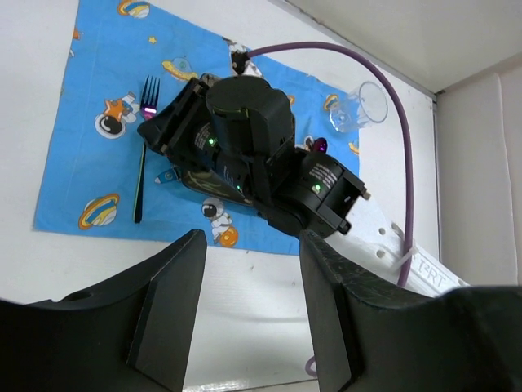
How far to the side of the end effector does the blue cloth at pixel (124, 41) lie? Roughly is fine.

Left by 193 mm

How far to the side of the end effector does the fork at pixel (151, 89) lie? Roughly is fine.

Left by 157 mm

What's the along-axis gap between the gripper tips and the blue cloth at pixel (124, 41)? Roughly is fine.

385 mm

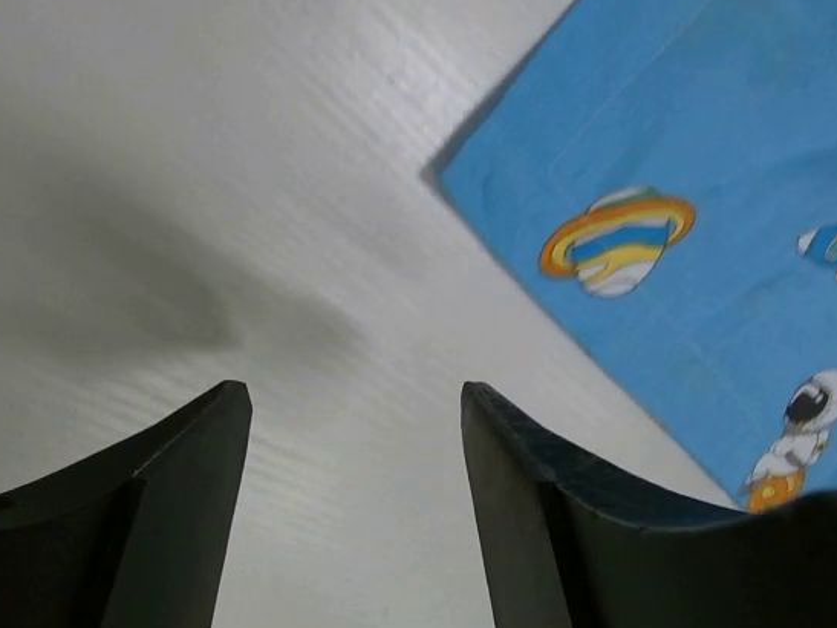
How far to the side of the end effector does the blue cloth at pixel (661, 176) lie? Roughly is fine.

Right by 96 mm

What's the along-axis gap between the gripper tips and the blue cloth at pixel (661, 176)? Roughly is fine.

71 mm

